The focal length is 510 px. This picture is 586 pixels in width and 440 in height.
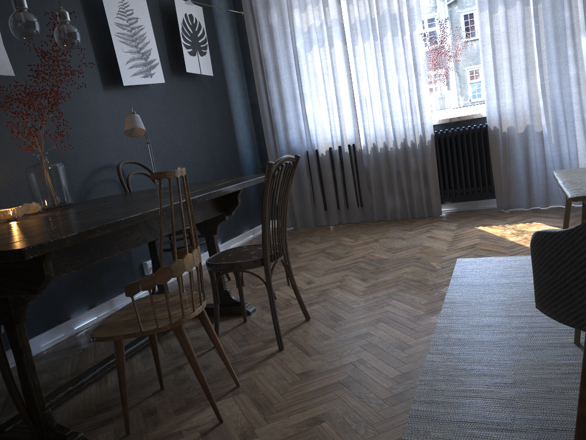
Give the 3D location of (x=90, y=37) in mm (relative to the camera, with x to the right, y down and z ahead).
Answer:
(-1294, -1214, 3236)

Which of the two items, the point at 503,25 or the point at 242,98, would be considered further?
the point at 242,98

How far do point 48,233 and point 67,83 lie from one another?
1.85 meters

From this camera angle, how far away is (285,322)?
2518 mm

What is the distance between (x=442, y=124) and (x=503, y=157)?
0.63 m

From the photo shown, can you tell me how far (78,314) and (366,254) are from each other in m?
1.92

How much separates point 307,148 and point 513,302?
295 cm

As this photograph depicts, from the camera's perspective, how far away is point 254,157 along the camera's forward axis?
518 cm

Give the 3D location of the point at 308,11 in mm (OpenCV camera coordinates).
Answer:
(142, -1961, 4593)

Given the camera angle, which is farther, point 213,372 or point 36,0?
point 36,0

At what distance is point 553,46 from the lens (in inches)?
154

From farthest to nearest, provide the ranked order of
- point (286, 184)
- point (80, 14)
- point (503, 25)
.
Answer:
1. point (503, 25)
2. point (80, 14)
3. point (286, 184)

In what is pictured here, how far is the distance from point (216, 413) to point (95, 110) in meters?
2.29

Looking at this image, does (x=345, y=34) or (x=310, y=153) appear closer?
(x=345, y=34)

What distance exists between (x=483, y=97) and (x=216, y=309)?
338 centimetres

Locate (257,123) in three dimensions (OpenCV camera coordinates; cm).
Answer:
(-36, -107, 518)

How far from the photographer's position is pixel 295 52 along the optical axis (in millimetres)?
4679

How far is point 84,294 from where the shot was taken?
9.95 feet

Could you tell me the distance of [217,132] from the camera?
4.56 meters

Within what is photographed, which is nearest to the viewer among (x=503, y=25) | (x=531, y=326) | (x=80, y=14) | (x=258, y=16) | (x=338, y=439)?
(x=338, y=439)

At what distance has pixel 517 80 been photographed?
4.02m

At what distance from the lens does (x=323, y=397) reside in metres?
1.75

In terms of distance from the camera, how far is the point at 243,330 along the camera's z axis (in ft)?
8.24
